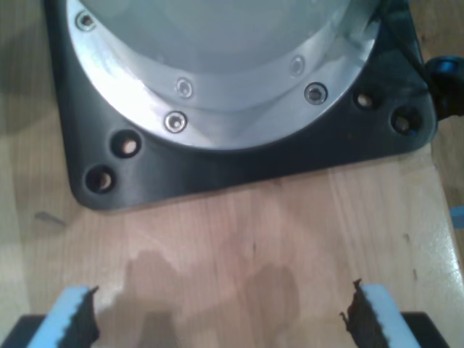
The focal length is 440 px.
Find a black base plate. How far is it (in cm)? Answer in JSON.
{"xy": [351, 133], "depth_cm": 17.4}
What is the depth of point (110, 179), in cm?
18.0
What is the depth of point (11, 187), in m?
0.18
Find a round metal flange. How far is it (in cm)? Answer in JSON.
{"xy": [230, 117], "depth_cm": 14.7}
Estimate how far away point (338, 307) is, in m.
0.17
